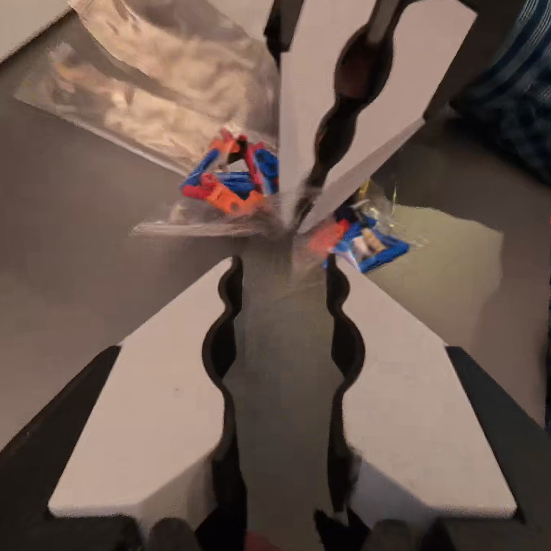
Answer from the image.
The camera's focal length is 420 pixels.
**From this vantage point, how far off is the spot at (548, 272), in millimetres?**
about 315 millimetres

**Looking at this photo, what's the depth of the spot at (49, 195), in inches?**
about 7.3 inches

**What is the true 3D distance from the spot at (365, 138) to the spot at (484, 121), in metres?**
about 0.234 metres

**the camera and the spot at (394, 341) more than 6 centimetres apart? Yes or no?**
yes

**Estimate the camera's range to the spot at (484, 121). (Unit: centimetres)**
about 34.1 centimetres

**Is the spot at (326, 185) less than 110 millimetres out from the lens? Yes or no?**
no

